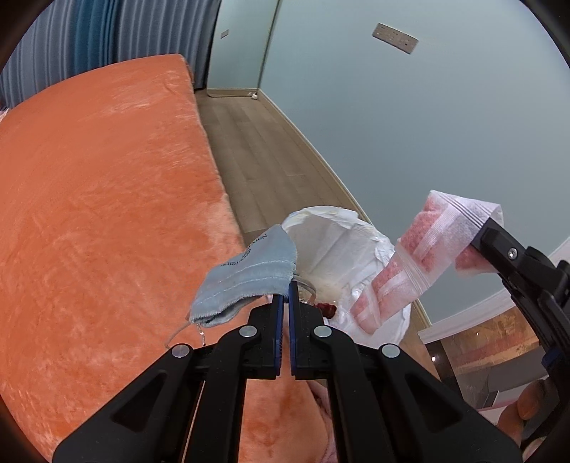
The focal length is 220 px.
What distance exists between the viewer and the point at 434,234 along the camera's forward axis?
0.100 m

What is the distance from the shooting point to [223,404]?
45 mm

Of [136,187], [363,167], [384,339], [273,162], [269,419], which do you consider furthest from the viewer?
[273,162]

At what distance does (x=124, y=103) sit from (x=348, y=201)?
112.5 cm

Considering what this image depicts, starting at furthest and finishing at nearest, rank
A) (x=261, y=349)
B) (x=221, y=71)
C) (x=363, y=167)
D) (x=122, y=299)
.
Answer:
(x=221, y=71)
(x=363, y=167)
(x=122, y=299)
(x=261, y=349)

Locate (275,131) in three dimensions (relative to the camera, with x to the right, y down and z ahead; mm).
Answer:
(-78, -704, 1441)

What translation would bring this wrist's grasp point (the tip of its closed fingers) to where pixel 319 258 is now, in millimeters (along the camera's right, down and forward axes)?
(71, 23, 331)

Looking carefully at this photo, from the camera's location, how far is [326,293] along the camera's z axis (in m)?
0.471

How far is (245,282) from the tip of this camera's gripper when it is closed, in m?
0.027

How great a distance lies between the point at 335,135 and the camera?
1.139 metres

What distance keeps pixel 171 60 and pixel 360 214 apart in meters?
1.325

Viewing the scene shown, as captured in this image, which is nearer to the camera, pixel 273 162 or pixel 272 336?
pixel 272 336

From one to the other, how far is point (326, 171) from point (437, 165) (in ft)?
2.204

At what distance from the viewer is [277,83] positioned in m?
1.457

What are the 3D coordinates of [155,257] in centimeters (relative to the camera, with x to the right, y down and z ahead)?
(-18.0, 3.7, 26.2)

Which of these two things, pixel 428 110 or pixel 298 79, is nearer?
pixel 428 110

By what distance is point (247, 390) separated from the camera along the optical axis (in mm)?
203

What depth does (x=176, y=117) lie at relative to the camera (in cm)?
46.1

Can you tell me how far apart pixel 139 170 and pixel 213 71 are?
1.696 meters

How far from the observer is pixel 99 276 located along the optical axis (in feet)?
0.712

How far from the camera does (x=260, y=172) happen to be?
1150 millimetres

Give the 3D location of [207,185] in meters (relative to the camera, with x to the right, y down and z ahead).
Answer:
(-0.141, -0.081, 0.369)

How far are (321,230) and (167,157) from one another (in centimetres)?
33.2

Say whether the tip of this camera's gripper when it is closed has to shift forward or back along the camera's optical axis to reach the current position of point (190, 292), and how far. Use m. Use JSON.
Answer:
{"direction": "forward", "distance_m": 0.122}

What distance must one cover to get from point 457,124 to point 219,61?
5.844 feet

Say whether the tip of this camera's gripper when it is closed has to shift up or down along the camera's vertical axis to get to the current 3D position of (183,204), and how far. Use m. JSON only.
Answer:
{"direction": "up", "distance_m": 0.078}
